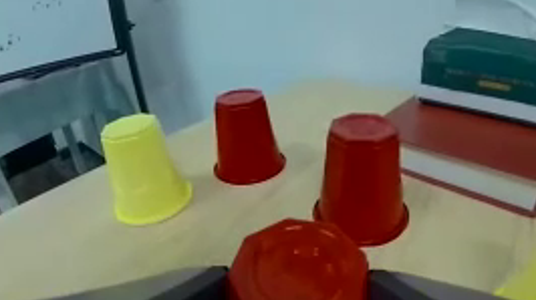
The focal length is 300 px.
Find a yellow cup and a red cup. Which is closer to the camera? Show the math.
Yellow cup: pixel (148, 186), depth ≈ 22.6 cm
Red cup: pixel (363, 204), depth ≈ 19.2 cm
Compare the depths: 19.2 < 22.6
Closer: red cup
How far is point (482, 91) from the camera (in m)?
0.282
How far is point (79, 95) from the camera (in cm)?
105.0
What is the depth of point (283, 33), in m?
0.635
